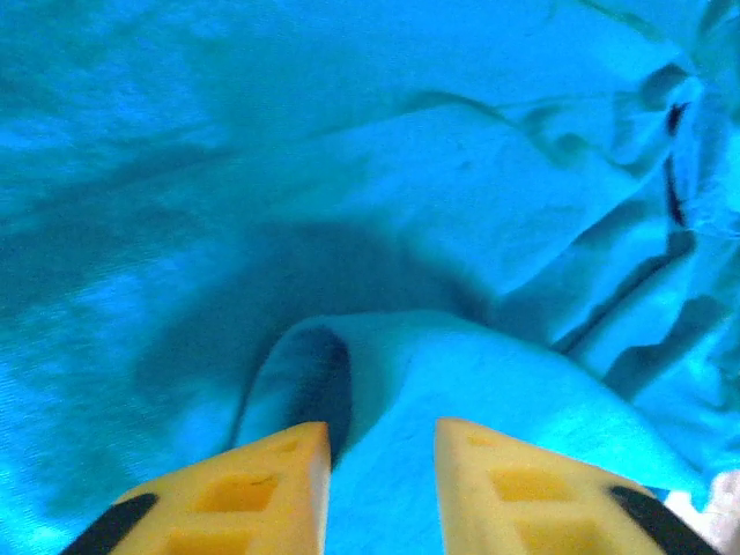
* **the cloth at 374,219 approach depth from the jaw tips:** 65 millimeters
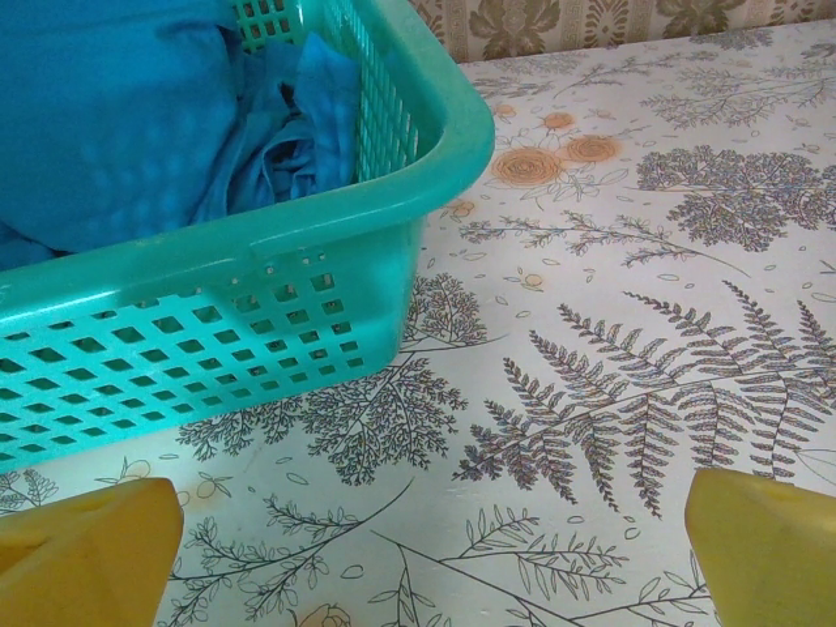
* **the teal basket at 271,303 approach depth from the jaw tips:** 59 millimeters
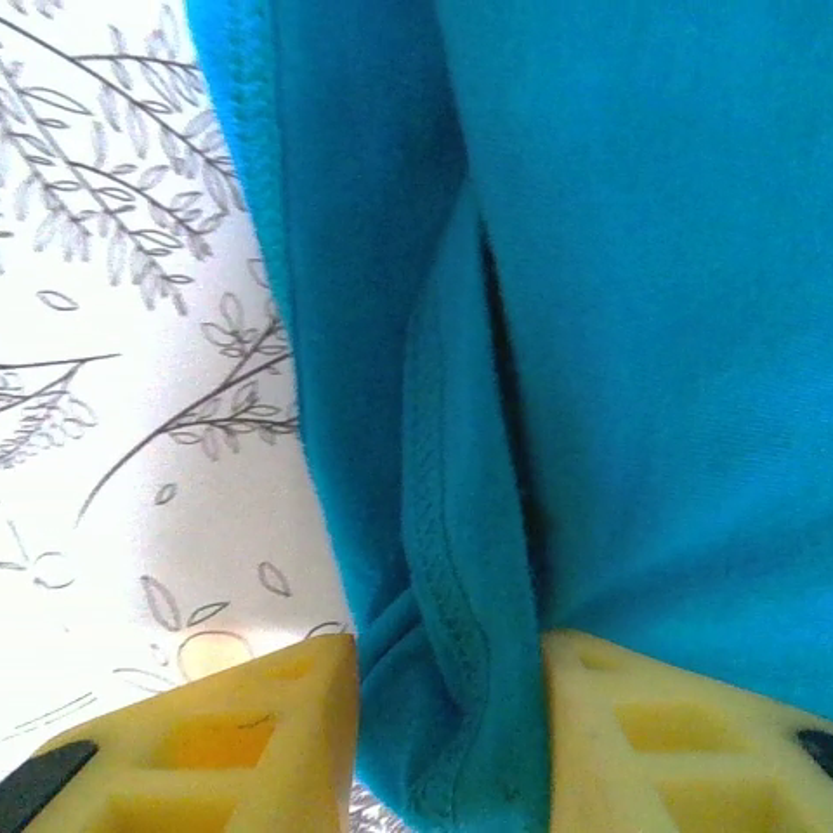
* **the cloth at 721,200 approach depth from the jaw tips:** 30 millimeters
